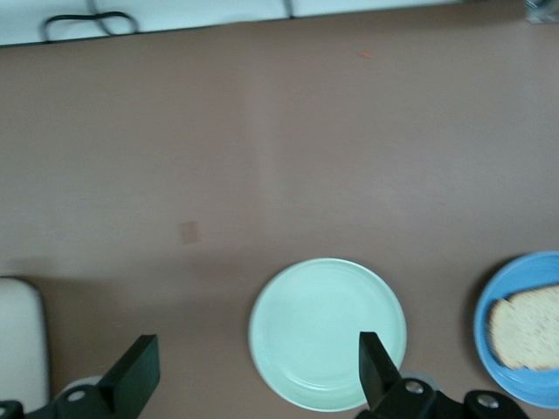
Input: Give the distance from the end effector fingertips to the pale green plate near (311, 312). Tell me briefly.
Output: 30.2 cm, roughly.
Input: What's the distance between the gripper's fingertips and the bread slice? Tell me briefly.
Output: That's about 42.9 cm.
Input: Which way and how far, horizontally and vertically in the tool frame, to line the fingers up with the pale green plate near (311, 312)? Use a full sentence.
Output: The gripper should go 4.9 cm to the right and 9.6 cm down.
